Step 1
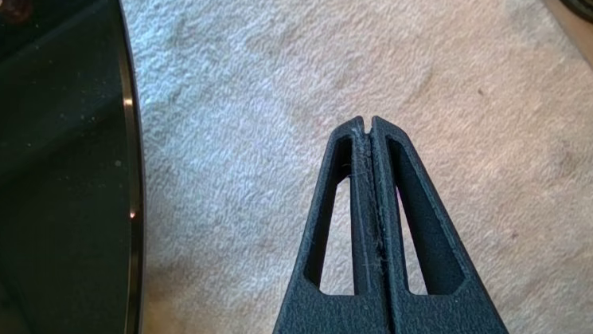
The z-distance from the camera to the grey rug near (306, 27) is 688 millimetres.
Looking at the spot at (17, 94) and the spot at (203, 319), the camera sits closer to the spot at (17, 94).
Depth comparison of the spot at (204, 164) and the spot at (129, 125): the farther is the spot at (204, 164).
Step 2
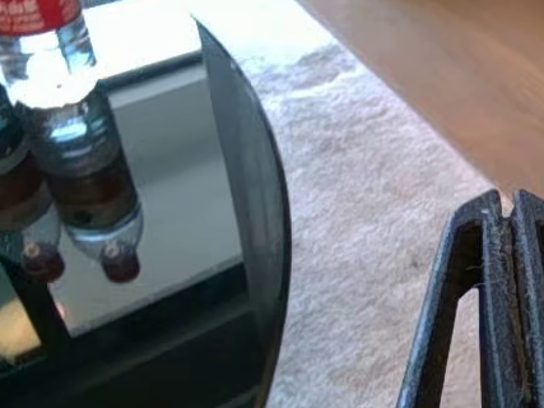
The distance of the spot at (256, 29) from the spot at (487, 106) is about 437 millimetres.
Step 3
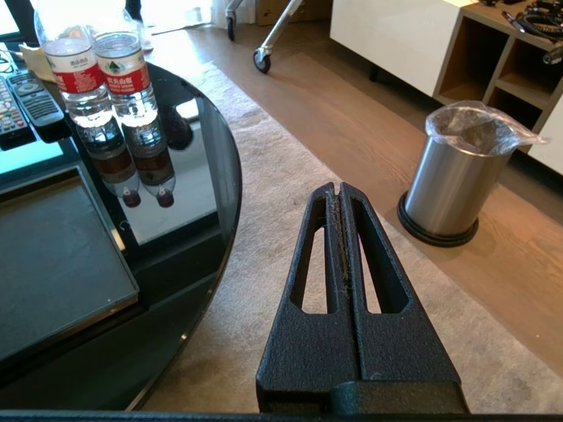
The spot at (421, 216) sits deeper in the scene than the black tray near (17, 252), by 555 millimetres.
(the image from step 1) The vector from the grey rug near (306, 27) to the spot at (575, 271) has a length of 469 millimetres.
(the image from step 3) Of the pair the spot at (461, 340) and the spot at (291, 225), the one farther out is the spot at (291, 225).
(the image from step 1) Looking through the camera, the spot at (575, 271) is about 642 millimetres away.
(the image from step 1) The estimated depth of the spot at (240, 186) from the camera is 668 millimetres.
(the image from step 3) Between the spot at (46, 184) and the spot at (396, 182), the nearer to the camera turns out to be the spot at (46, 184).
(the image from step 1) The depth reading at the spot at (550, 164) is 658 millimetres.
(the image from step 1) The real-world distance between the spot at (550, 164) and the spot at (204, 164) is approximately 448 millimetres.
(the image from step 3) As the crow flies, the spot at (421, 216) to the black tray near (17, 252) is 879 millimetres.
